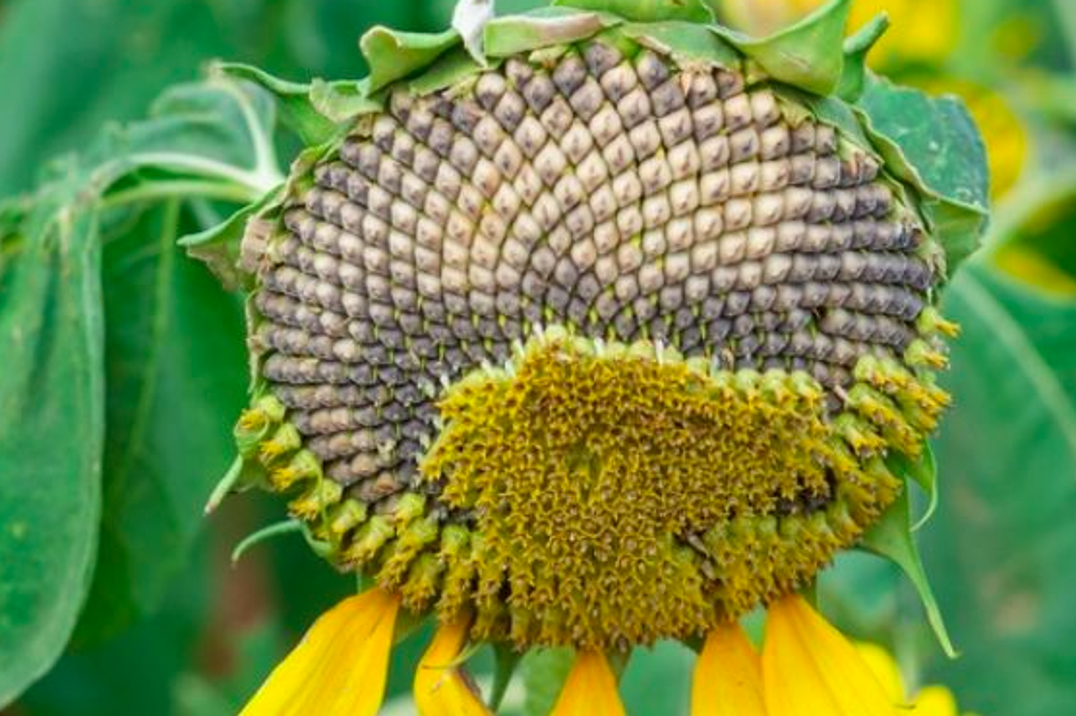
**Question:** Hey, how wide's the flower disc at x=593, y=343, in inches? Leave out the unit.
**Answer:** 5.6

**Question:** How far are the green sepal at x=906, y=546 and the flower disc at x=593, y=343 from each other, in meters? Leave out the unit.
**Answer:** 0.085

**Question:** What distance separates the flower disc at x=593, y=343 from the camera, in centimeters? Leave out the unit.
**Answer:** 74.7

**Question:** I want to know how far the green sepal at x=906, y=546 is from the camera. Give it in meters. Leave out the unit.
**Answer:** 0.773

